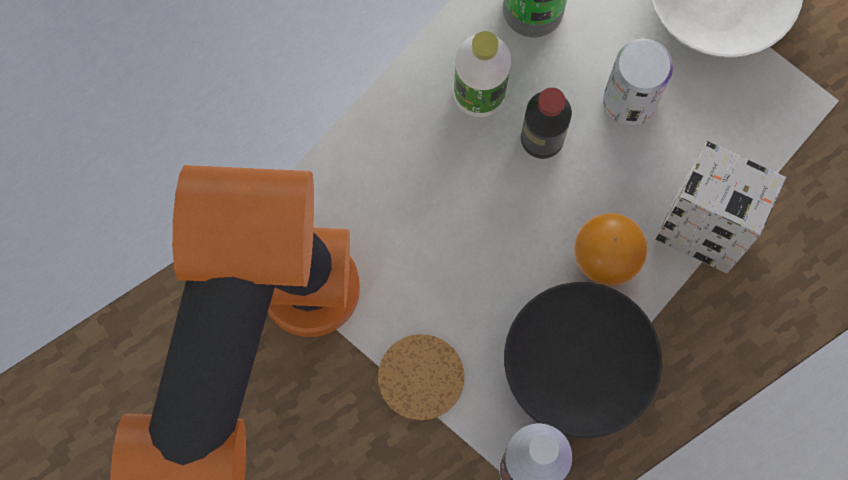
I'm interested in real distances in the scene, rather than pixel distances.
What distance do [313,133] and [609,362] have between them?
1179 mm

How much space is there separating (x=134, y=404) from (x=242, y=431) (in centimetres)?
53.6

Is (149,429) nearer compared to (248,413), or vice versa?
(149,429)

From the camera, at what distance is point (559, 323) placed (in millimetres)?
1747

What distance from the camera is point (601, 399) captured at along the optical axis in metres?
1.727

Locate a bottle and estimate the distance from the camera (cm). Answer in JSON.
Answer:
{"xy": [481, 74], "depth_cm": 170.2}

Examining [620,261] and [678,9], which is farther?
[678,9]

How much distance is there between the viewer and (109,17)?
284.4cm

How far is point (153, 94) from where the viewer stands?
9.204ft

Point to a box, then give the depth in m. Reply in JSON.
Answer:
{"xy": [720, 207], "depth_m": 1.606}

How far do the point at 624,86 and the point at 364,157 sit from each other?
1.060 ft

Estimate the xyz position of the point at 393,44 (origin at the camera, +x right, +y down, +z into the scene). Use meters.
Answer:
(-0.057, -0.368, 2.833)

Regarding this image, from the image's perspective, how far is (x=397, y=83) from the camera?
72.00 inches

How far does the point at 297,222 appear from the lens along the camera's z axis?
1.086 metres

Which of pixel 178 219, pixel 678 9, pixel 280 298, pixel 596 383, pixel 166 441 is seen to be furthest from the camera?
pixel 678 9

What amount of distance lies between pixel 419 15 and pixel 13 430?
137.7 centimetres

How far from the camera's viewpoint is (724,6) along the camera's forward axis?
1.852 meters

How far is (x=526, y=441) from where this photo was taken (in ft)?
5.091

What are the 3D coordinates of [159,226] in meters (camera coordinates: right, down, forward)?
(-0.482, -0.025, 2.741)
